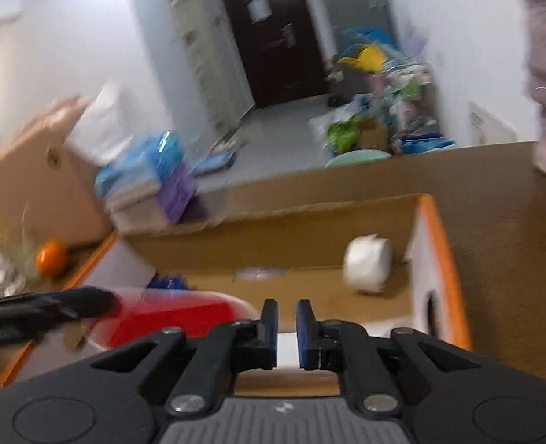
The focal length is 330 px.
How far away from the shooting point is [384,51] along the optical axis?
1930 millimetres

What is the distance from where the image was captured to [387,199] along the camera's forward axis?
0.816ft

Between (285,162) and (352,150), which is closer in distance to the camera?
(352,150)

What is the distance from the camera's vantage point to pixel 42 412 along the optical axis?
4.4 centimetres

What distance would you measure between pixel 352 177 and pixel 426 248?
0.247m

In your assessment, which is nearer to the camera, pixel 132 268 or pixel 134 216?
pixel 132 268

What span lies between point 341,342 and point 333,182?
0.379 meters

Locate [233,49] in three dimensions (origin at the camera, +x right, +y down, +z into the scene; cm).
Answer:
(-57.1, -242.9, 413.7)

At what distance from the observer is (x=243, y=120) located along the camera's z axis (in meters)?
4.271

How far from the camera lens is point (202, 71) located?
333.7 cm

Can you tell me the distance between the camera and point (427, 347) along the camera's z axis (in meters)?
0.077

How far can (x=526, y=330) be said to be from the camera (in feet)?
0.580

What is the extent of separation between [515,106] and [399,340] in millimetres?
1022

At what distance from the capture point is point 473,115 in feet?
3.596

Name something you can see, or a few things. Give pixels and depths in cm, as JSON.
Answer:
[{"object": "orange", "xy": [49, 258], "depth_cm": 44.3}, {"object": "box", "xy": [440, 246], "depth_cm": 18.7}]

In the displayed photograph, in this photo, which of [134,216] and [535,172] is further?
[134,216]

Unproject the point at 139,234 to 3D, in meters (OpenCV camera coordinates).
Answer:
(-0.147, 0.013, 0.341)

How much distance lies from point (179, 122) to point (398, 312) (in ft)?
9.231
